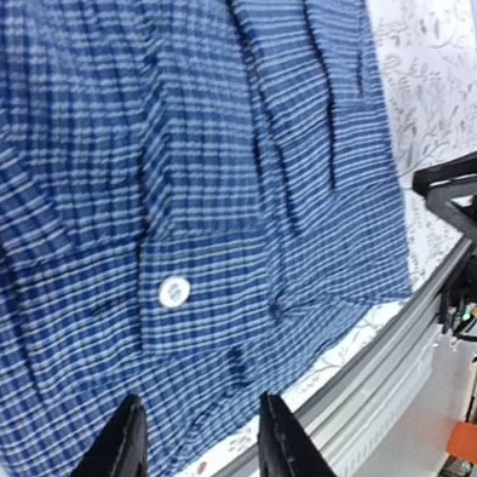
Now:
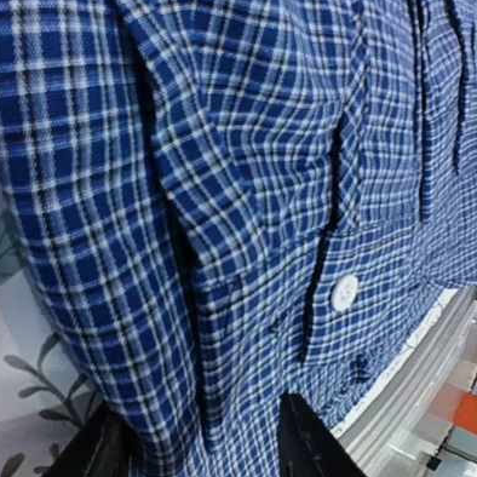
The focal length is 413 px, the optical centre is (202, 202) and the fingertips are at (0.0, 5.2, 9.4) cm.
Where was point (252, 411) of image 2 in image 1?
[87, 381]
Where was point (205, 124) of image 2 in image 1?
[11, 158]
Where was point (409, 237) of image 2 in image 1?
[256, 248]
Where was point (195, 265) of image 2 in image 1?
[5, 251]
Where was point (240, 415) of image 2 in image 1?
[75, 382]
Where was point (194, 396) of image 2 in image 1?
[16, 352]
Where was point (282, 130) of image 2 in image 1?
[80, 160]
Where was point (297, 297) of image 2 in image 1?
[124, 292]
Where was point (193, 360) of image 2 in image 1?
[13, 322]
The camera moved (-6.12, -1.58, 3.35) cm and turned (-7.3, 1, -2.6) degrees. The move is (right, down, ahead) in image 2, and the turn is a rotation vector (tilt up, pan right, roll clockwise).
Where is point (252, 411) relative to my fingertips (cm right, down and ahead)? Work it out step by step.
Same point in image 1: (87, 381)
Lens distortion: too large to triangulate
Depth ≈ 11.2 cm
Right of the camera ≈ 1.5 cm
Down from the camera ≈ 6.2 cm
Offset = (right, down, depth) - fingertips = (1.5, 6.2, 11.2) - (0.0, 5.2, 9.4) = (1.5, 1.0, 1.8) cm
Between the fingers? maybe
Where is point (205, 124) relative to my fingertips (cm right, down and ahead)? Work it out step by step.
Same point in image 1: (11, 158)
Lens distortion: too large to triangulate
Depth ≈ 8.1 cm
Right of the camera = (x - centre x) · depth / focal length = (205 - 202) · 8.1 / 413 = 0.1 cm
Down from the camera = (y - centre y) · depth / focal length = (124 - 202) · 8.1 / 413 = -1.5 cm
Offset = (right, down, depth) - fingertips = (0.1, -1.5, 8.1) - (0.0, 5.2, 9.4) = (0.1, -6.7, -1.3) cm
Between the fingers? no
